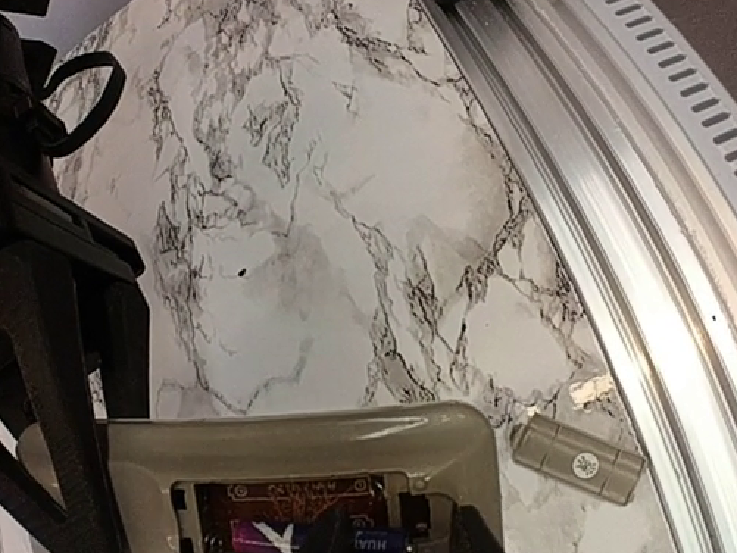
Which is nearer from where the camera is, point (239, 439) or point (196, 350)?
point (239, 439)

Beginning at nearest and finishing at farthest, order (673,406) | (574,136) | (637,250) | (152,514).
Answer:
(152,514)
(673,406)
(637,250)
(574,136)

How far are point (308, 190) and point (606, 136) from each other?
0.538ft

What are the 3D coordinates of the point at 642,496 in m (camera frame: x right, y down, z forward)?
(0.115, 0.095, 0.175)

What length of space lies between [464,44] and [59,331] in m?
0.258

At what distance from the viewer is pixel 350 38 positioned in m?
0.300

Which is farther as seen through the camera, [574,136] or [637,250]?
[574,136]

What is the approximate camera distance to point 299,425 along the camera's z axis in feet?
0.360

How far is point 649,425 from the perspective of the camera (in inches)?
7.18

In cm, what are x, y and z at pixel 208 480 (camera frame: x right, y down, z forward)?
(-3.8, 4.7, 10.6)

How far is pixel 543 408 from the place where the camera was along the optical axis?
20.2 centimetres

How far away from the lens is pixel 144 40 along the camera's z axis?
399 millimetres

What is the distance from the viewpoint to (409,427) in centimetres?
10.7

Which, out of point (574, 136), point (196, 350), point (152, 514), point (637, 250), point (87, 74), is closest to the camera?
point (152, 514)

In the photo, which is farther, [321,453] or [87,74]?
[87,74]

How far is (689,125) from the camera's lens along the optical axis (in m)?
0.206

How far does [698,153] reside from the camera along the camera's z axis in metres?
0.202

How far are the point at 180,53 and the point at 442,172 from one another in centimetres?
26.5

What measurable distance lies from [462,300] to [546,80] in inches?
5.07

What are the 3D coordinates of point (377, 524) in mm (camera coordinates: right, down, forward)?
(2, 56, 104)

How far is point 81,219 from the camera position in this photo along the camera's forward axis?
0.434 ft

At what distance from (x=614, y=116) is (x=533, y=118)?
0.043 meters

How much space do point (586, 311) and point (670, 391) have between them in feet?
0.174
